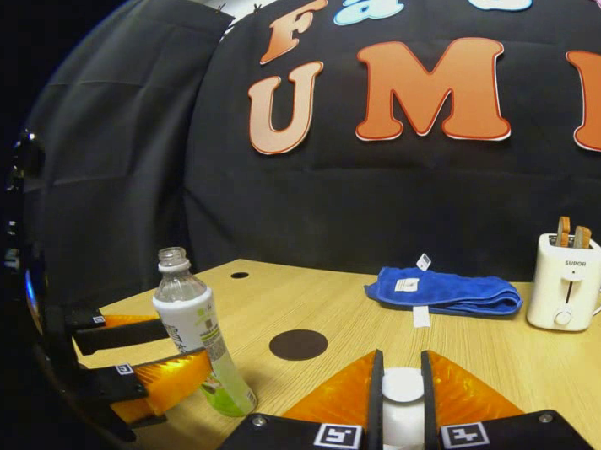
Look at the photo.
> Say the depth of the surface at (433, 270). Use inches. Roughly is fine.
Approx. 23 inches.
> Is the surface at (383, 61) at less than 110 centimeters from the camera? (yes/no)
Yes.
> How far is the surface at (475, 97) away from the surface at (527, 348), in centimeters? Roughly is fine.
Approx. 57 centimeters.
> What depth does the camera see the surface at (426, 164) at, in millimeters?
Approx. 540 millimeters.
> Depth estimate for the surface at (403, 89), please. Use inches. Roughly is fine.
Approx. 21 inches.
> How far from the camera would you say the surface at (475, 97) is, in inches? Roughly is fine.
Approx. 17 inches.
